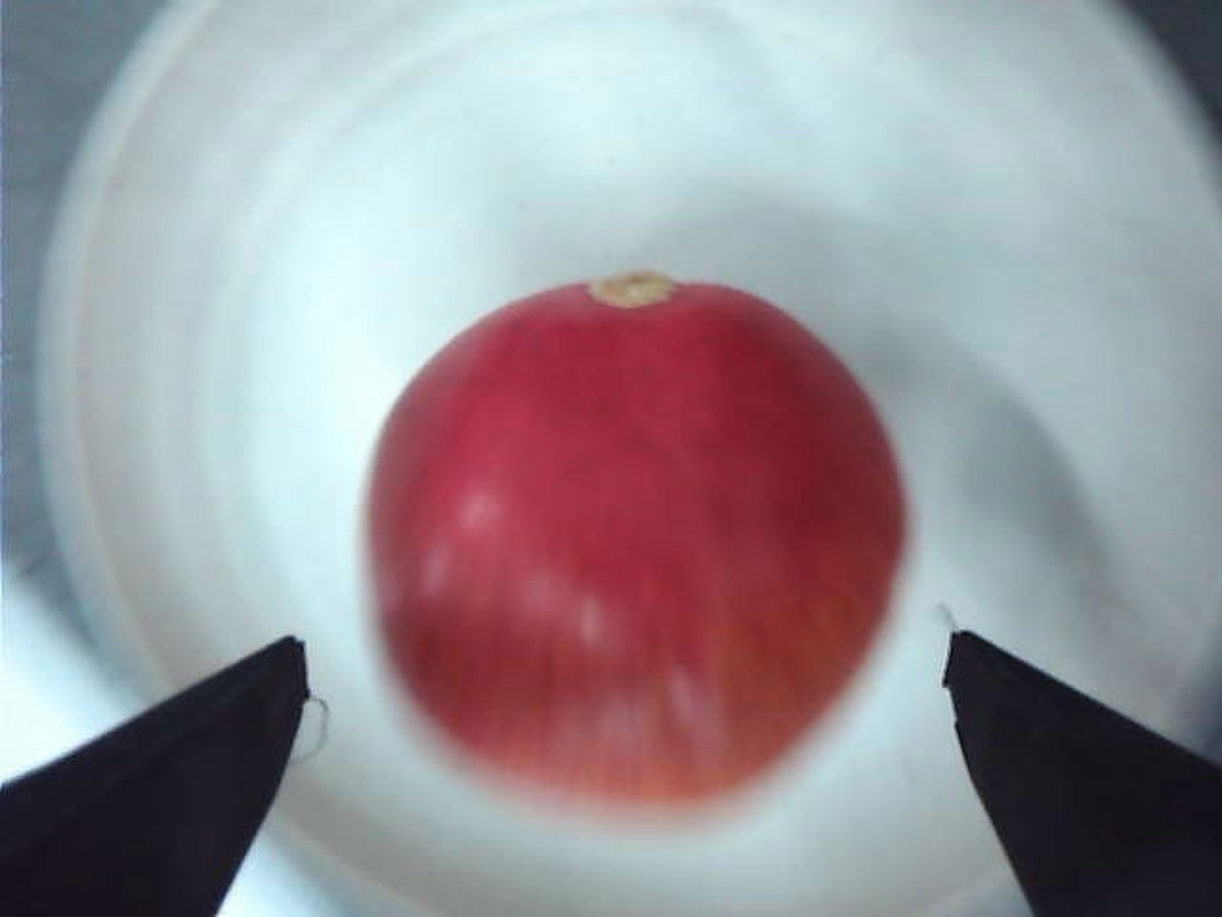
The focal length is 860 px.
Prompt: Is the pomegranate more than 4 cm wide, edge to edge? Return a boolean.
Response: True

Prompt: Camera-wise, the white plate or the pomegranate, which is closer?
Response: pomegranate

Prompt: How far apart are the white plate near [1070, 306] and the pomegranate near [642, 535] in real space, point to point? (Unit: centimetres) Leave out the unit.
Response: 9.3

